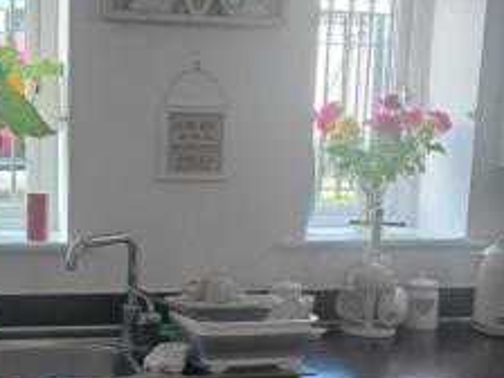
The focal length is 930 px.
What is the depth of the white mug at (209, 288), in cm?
222.9
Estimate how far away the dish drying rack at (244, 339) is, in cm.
208.4
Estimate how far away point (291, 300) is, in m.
2.226
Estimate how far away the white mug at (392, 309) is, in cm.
243.9
